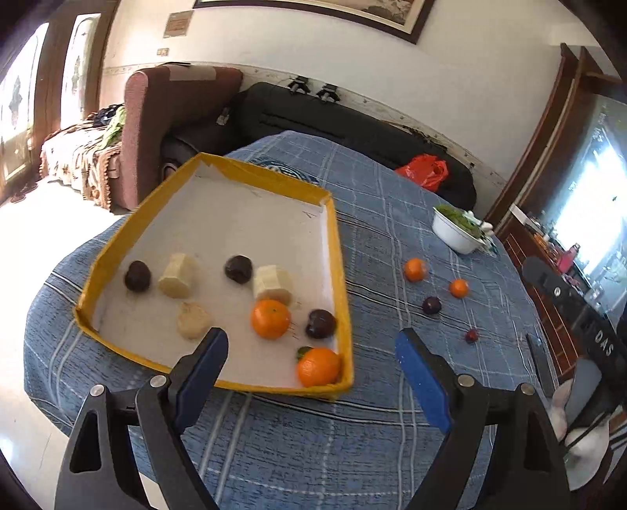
The segment joining the small red fruit located at [471, 335] and the yellow tray located at [341, 274] has a length of 231 mm.
The segment joining the spot at [294, 169] and the spot at [506, 337] has a length of 557 mm.
The segment joining the spot at [317, 323] and the spot at [229, 210] has a length of 201 mm.
